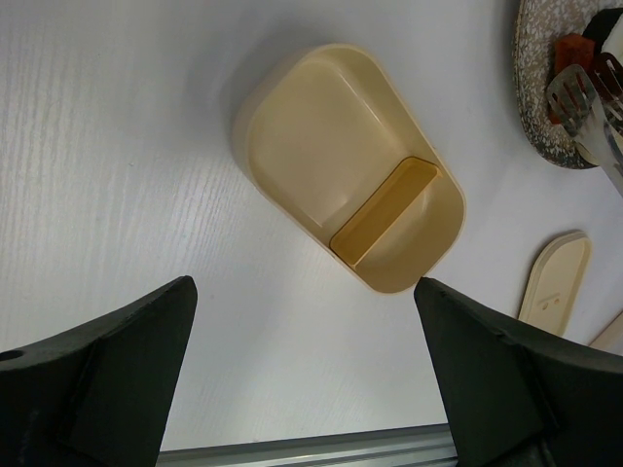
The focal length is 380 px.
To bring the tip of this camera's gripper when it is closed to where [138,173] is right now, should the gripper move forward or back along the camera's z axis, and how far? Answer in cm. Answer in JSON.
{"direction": "forward", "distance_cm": 7.8}

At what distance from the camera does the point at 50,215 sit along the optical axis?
21.7 centimetres

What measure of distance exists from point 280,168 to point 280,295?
10.4cm

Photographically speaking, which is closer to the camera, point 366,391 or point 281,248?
point 281,248

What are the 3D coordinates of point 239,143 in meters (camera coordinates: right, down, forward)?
(-0.043, -0.055, 0.225)

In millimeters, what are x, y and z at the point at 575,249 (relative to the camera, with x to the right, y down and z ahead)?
(313, 15, 447)

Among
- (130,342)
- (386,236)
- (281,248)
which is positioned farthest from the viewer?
(386,236)

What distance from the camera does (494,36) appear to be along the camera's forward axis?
291mm

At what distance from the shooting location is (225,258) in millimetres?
273

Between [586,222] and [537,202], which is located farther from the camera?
[586,222]

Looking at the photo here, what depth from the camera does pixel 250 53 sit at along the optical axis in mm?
226

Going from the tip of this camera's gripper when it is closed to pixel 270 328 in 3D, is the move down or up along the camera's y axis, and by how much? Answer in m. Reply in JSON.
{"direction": "down", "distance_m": 0.056}

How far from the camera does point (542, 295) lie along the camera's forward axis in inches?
17.81

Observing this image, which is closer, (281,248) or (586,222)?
(281,248)

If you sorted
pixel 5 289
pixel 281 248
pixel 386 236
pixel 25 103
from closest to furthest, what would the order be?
pixel 25 103
pixel 5 289
pixel 281 248
pixel 386 236

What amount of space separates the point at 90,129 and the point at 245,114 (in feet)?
0.283

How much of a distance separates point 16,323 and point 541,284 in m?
0.497

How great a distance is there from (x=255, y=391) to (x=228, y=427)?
0.043 metres

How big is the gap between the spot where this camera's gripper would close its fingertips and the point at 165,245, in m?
0.141

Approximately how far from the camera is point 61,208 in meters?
0.218

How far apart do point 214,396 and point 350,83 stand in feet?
0.886

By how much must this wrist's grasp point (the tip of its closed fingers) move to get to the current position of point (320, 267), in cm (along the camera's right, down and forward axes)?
(0.8, 0.5, 16.1)

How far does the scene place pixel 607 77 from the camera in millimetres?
289

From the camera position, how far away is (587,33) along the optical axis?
31.2 centimetres

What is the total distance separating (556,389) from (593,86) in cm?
31.5

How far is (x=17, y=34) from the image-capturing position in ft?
0.595

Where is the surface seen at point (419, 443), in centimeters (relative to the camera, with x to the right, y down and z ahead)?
(13.7, 26.7, 48.7)
